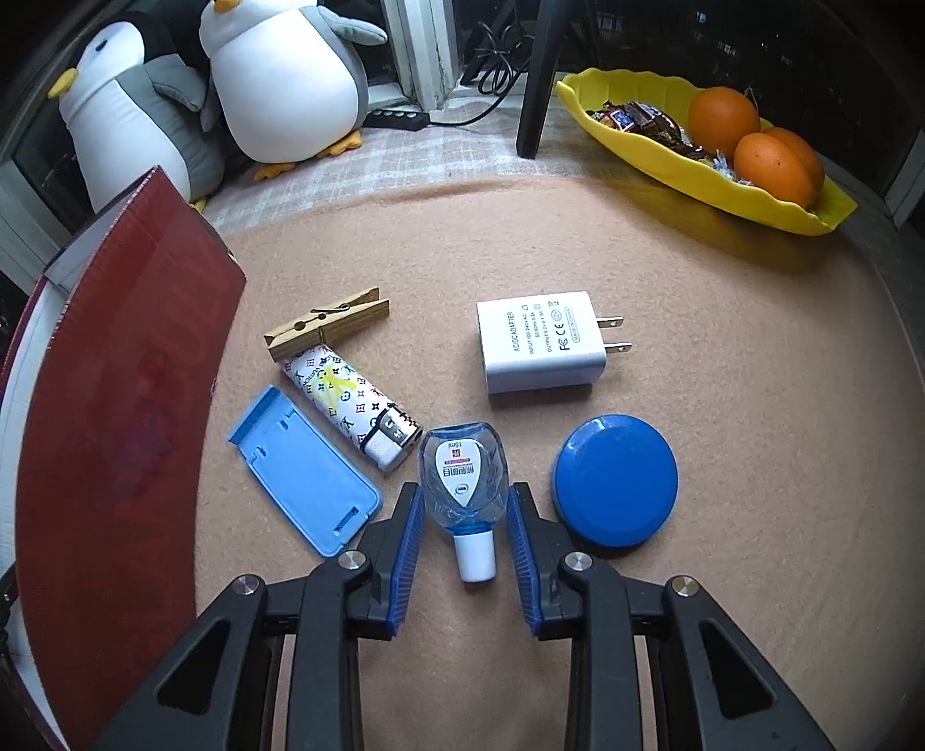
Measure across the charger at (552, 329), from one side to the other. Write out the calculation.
Physical size ≈ 3.9 cm
Edges: (548, 294), (560, 388)
Apparent size = √((560 − 548)² + (388 − 294)²) = 95 px
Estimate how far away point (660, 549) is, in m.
0.12
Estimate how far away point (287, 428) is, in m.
0.15
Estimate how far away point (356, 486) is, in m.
0.14
